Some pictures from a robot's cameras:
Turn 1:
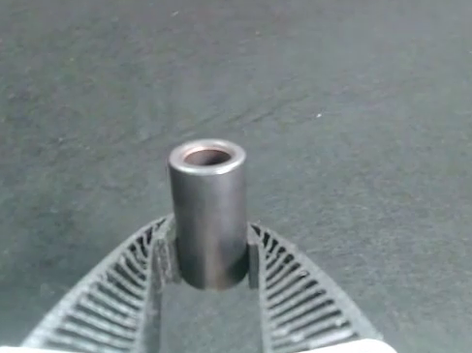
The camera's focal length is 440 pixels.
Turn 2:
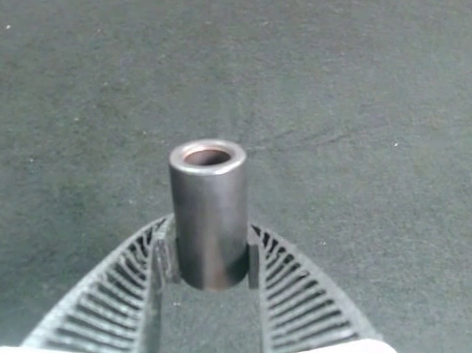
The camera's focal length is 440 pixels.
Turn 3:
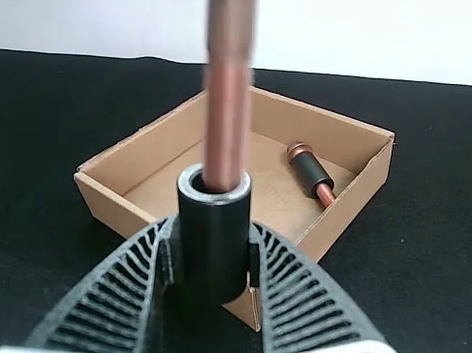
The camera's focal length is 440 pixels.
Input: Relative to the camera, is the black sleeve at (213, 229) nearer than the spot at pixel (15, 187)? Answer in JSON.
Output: {"result": true}
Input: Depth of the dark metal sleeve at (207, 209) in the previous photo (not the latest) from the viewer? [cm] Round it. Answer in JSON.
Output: {"result_cm": 11}
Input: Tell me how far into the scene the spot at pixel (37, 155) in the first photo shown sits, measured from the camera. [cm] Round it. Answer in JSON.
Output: {"result_cm": 20}
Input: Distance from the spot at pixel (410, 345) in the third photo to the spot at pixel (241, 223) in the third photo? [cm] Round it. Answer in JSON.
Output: {"result_cm": 18}
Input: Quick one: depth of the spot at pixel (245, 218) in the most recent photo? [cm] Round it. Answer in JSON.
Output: {"result_cm": 11}
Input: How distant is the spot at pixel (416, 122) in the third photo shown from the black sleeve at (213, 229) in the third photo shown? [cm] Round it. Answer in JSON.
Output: {"result_cm": 37}
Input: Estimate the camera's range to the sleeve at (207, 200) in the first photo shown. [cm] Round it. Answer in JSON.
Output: {"result_cm": 11}
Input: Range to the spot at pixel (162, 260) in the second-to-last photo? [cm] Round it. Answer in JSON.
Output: {"result_cm": 12}
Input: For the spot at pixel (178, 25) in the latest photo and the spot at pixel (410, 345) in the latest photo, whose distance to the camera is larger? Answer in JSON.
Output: {"result": "spot at pixel (178, 25) in the latest photo"}
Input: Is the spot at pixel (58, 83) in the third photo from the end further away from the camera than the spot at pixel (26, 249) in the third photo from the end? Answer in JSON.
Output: {"result": true}
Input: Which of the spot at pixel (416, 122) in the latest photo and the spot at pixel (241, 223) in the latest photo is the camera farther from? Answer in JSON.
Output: {"result": "spot at pixel (416, 122) in the latest photo"}
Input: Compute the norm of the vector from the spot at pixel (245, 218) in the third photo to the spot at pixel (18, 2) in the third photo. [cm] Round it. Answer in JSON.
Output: {"result_cm": 59}
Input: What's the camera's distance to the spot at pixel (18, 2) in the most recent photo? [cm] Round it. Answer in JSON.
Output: {"result_cm": 57}
